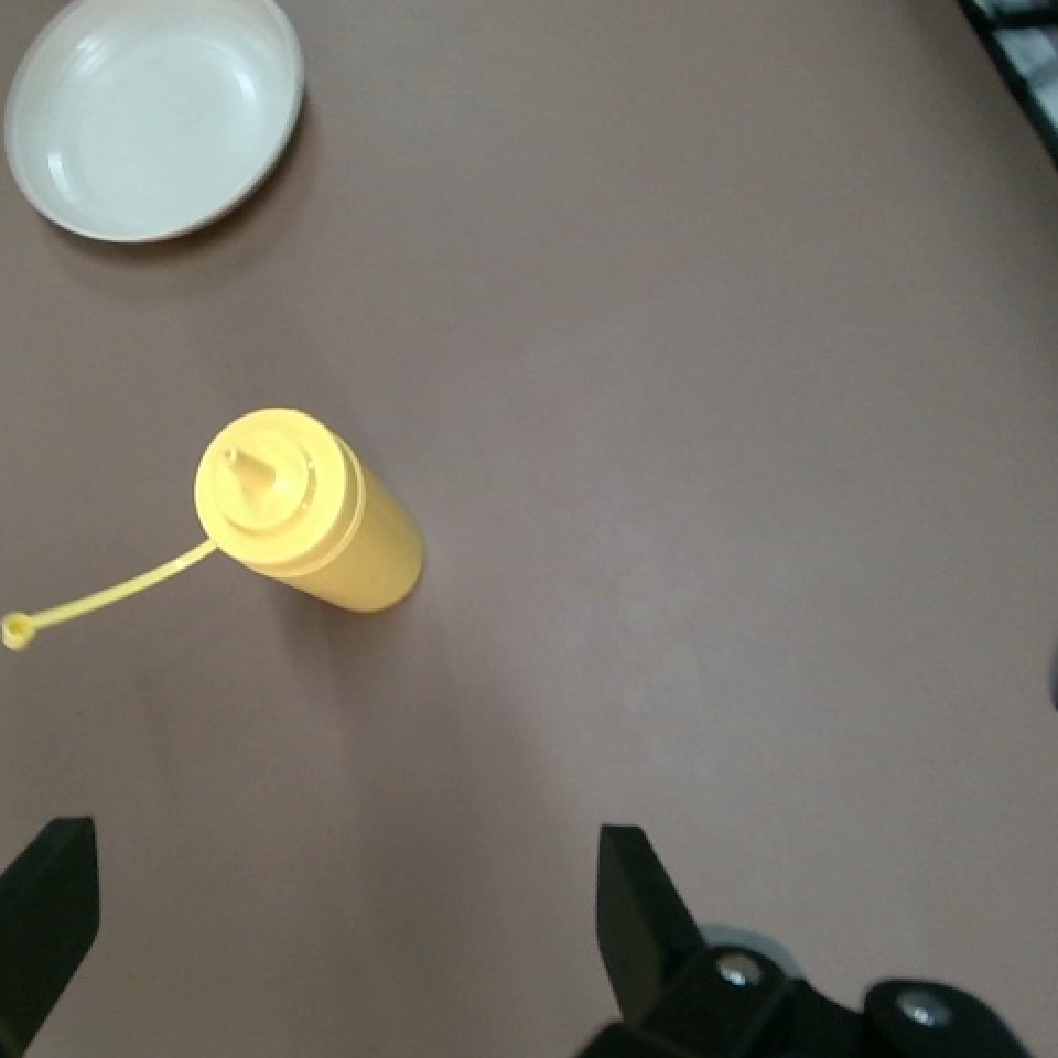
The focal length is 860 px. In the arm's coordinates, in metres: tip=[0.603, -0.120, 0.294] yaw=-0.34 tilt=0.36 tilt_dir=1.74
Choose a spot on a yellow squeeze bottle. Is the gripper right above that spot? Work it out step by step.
Yellow squeeze bottle: at (289, 505)
Going straight down, the gripper lands at: (487, 750)
Error right in the picture ≈ -0.054 m
Error up in the picture ≈ 0.096 m
Picture right, in the arm's axes = (cos(yaw), sin(yaw)) = (cos(-0.34), sin(-0.34)) = (0.943, -0.333)
Picture up, in the arm's axes = (-sin(yaw), cos(yaw)) = (0.333, 0.943)
Move = error right × picture right + error up × picture up = -0.054 × (0.943, -0.333) + 0.096 × (0.333, 0.943) = (-0.019, 0.109) m
Target = tip + move = (0.603, -0.120) + (-0.019, 0.109) = (0.584, -0.011) m
Length of the move = √((-0.019)² + 0.109²) = 0.111 m
Lined up (within 0.02 m)? 0.111 ≥ 0.02, so no
